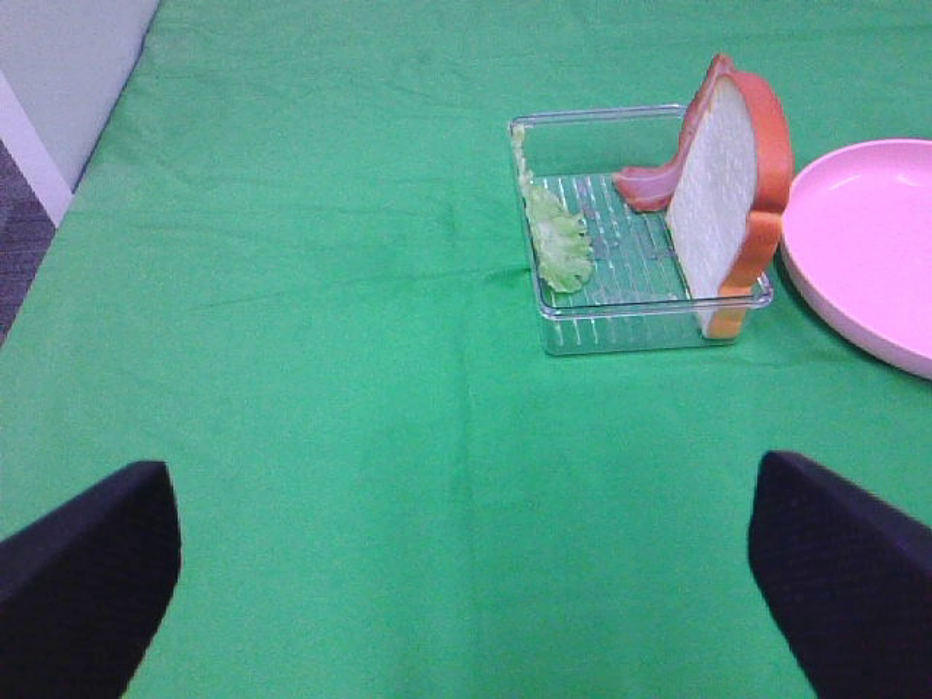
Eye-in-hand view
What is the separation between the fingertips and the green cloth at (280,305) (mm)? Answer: 381 mm
